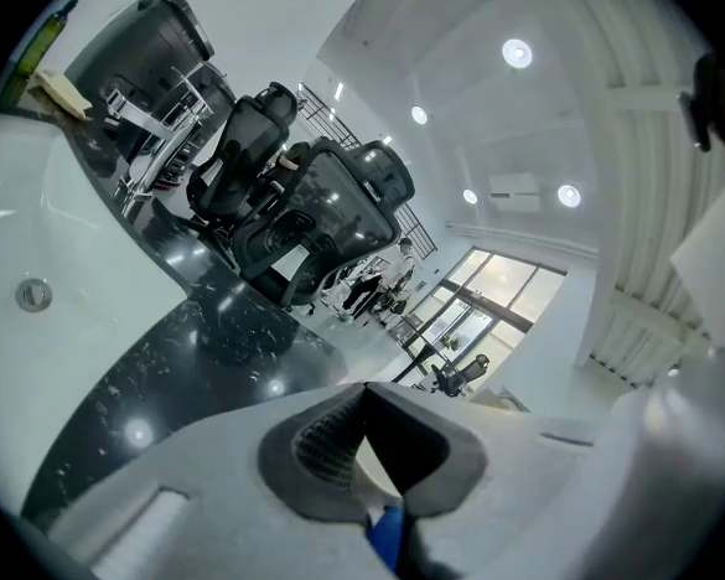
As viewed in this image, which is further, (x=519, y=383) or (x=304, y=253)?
(x=519, y=383)

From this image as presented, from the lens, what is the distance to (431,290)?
18.783ft

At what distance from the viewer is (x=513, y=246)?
14.446 feet

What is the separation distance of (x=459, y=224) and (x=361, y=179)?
6.351 m

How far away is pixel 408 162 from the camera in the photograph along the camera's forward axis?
16.203 ft

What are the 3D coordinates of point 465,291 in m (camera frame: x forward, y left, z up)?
(4.959, -2.947, -0.042)

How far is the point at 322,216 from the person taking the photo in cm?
73.9

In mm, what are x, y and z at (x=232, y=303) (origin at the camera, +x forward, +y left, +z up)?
(232, 182, -17)

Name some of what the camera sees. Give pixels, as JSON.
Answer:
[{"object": "mug", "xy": [368, 466]}]

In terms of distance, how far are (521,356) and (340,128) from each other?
7.002 meters

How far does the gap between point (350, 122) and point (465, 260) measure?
5.428 metres

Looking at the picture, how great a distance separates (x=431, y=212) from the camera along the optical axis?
5808 millimetres

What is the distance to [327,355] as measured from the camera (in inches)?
13.37

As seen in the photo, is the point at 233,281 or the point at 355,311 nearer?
the point at 233,281

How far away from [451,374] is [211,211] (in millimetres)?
3378

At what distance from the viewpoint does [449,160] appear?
4.569 meters

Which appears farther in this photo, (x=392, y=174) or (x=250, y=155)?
(x=250, y=155)

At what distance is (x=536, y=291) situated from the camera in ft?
11.616
